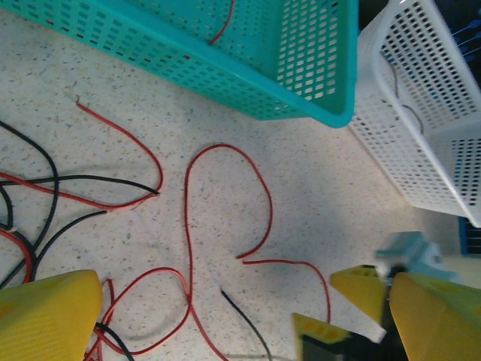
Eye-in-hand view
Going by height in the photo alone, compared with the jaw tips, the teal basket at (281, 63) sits higher.
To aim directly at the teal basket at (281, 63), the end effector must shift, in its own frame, up.
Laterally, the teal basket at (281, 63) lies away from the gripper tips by 4 centimetres to the right.
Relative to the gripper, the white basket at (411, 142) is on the right.
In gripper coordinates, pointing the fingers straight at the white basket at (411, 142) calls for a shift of 22 centimetres to the right and 6 centimetres down.
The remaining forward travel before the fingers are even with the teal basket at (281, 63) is 33 centimetres.
